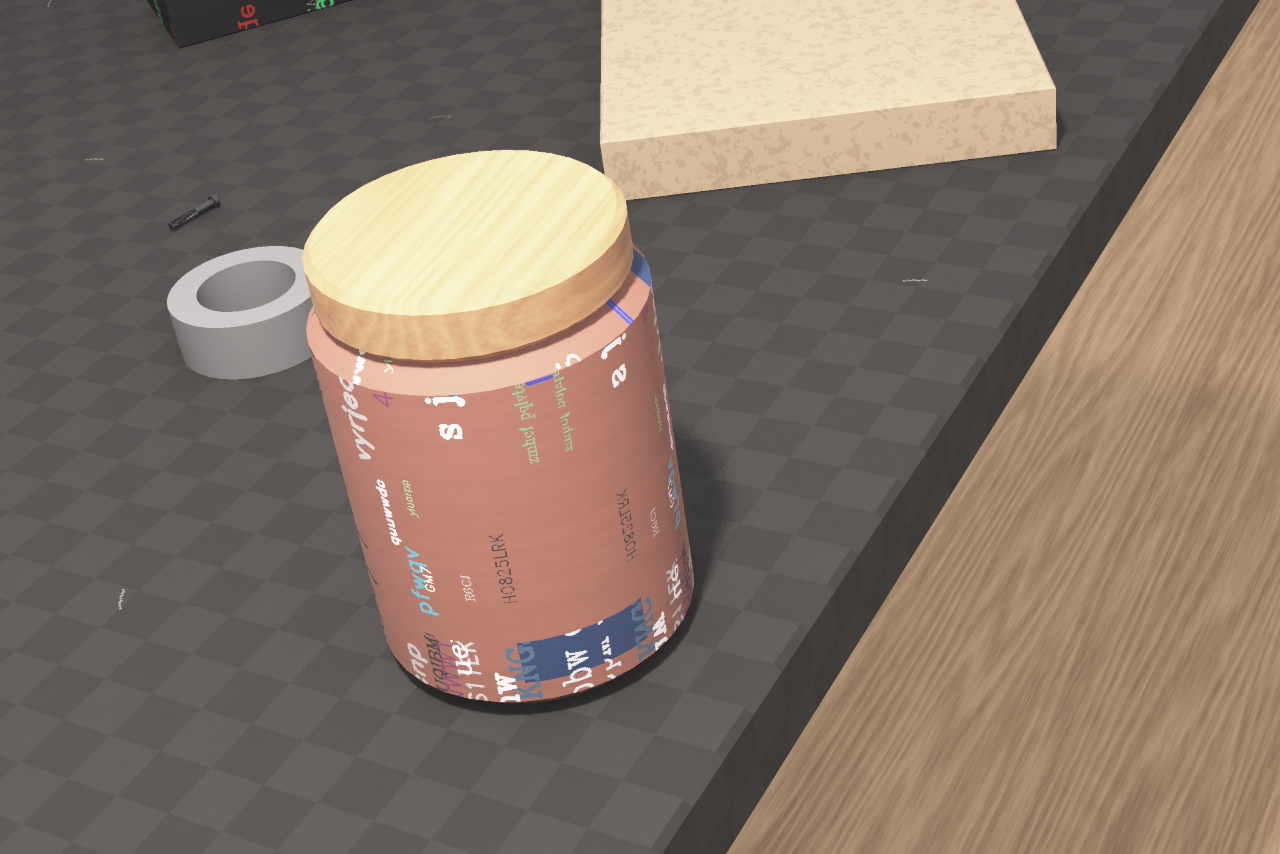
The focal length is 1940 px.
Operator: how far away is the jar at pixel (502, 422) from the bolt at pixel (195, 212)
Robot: 32.8 cm
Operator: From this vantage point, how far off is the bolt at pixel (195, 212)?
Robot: 70.2 cm
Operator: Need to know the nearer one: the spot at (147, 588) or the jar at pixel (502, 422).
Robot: the jar at pixel (502, 422)
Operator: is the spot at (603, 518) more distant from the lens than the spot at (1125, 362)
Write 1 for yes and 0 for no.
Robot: 0
